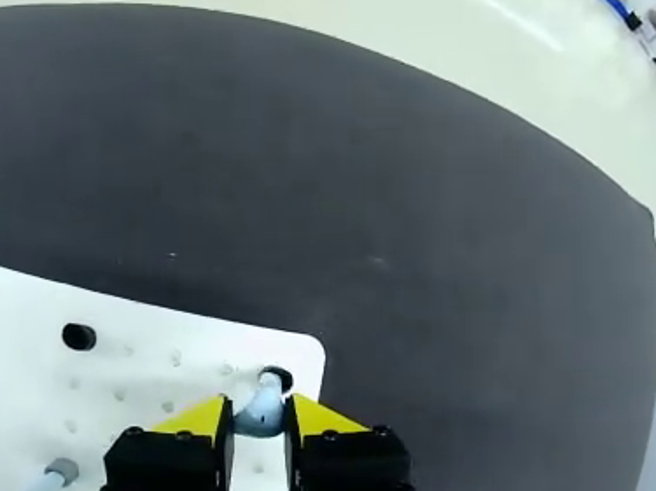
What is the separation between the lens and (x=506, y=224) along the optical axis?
211 mm

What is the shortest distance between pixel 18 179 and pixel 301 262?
14.8cm

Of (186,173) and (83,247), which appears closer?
(83,247)

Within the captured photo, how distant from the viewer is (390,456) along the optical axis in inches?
3.04

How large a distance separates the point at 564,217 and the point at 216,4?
0.924 feet

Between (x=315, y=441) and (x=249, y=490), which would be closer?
(x=315, y=441)

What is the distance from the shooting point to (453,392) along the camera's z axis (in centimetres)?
17.1

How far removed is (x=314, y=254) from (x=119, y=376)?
99 millimetres

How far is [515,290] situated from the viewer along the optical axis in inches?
7.88

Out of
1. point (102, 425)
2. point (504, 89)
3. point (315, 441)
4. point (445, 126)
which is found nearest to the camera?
point (315, 441)

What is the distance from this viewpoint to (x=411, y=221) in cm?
18.8

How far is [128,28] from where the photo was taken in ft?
0.568

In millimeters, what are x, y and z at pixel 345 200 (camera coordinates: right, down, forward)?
(9, -22, 180)

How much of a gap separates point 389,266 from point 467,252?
5.2cm

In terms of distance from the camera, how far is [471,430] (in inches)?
6.66

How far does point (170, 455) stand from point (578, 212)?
30.3cm

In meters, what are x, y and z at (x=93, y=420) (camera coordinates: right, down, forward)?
(-0.092, 0.070, 0.114)

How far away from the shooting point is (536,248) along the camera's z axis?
0.215m

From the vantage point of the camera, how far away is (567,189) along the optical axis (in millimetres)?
246

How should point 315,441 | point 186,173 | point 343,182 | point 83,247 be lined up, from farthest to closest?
point 343,182, point 186,173, point 83,247, point 315,441

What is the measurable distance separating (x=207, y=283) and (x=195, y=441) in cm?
8.1

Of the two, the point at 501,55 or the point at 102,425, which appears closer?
the point at 102,425

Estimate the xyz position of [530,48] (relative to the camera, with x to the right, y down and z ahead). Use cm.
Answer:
(21.5, -20.1, 29.8)
